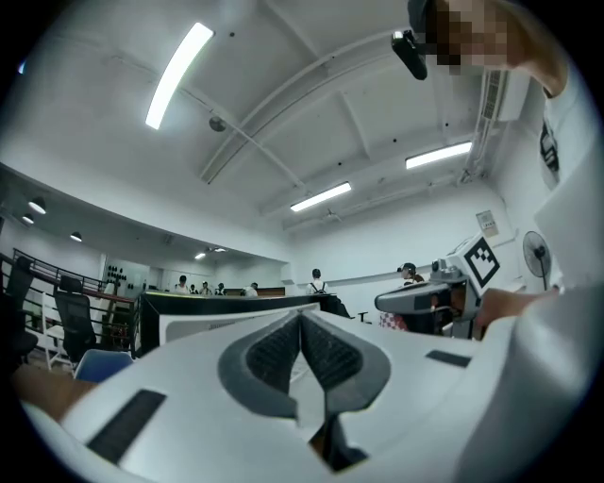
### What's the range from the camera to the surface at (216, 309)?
169 mm

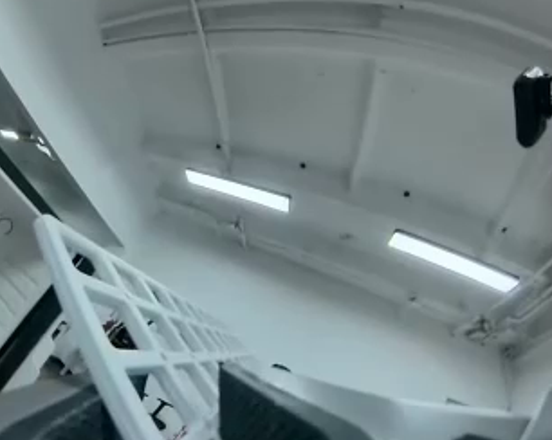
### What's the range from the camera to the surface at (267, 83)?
2414 mm

